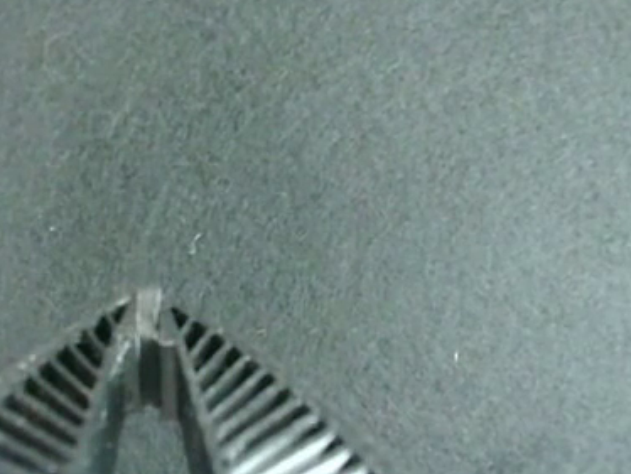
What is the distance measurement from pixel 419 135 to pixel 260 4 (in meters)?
0.049

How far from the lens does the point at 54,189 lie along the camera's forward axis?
0.160 metres

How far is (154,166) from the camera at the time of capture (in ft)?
0.548

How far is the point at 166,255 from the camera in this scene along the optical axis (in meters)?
0.163

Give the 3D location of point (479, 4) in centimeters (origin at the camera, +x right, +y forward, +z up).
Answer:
(4.1, 19.9, 5.9)

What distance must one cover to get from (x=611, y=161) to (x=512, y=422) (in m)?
0.070

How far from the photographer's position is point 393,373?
0.170m

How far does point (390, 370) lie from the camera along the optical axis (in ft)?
0.557

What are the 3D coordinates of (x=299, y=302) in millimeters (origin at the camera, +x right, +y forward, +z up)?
(-4, 168, -14)

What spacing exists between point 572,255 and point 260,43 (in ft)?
0.290

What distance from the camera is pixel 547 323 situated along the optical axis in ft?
0.598

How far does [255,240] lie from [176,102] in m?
0.037

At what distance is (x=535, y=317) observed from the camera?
0.182 meters

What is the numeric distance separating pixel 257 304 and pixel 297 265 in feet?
0.042

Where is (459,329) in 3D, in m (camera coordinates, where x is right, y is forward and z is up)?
(0.032, 0.176, -0.020)

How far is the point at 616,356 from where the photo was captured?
184 millimetres

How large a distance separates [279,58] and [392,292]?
61 millimetres

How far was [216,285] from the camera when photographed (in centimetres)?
16.4
